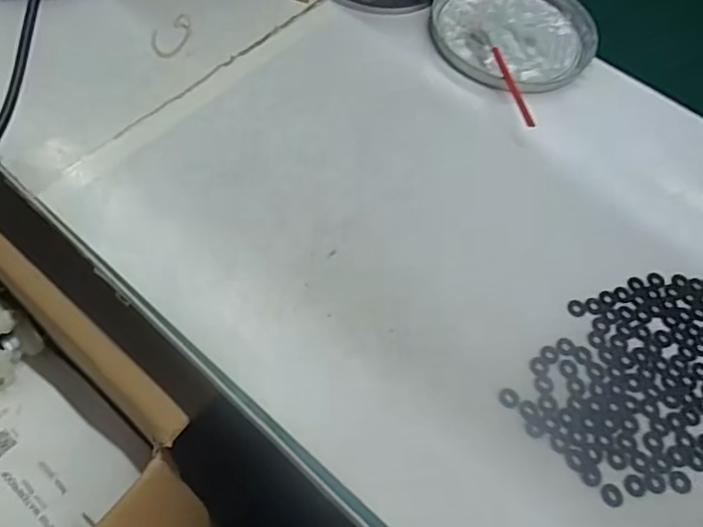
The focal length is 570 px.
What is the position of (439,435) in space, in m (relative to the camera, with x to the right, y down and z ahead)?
(0.045, 0.090, 0.306)

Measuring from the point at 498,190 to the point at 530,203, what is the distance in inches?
0.88

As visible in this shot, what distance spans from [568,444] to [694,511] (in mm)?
66

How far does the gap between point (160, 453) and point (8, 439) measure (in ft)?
0.506

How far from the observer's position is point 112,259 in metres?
0.327

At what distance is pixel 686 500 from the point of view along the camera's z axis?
30.5 centimetres

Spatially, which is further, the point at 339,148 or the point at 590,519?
the point at 339,148

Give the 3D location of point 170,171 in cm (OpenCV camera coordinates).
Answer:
(-11.8, -6.0, 36.0)

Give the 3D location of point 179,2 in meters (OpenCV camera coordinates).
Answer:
(-0.137, -0.208, 0.434)

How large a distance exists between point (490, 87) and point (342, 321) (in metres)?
0.221

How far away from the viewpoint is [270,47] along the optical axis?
0.418m

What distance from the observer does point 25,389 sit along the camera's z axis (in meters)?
0.426

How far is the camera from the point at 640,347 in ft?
1.122

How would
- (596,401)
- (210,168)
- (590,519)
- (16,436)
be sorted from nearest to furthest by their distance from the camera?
(590,519) < (596,401) < (210,168) < (16,436)

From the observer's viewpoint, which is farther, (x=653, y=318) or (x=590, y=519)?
(x=653, y=318)

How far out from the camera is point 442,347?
0.323 metres

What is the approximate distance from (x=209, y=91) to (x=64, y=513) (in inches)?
12.13

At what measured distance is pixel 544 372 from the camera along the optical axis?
0.326m

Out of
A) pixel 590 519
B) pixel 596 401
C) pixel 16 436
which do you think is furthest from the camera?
pixel 16 436

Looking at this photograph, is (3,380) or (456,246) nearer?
(456,246)

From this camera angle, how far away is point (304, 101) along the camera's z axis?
0.398 meters

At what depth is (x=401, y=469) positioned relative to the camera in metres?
0.303

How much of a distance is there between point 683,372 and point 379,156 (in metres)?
0.219
